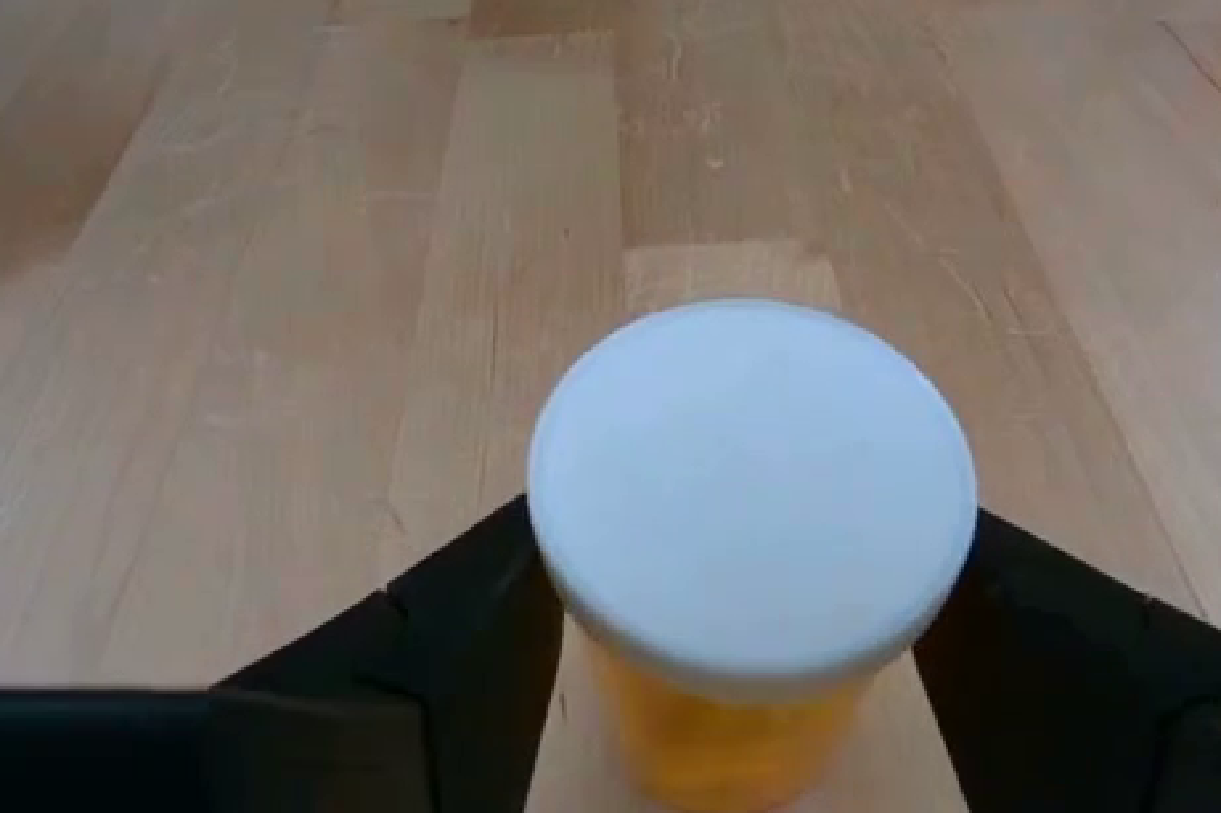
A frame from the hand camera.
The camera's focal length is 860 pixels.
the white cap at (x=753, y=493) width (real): 1.7 in.
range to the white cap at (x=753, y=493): 3.3 in.
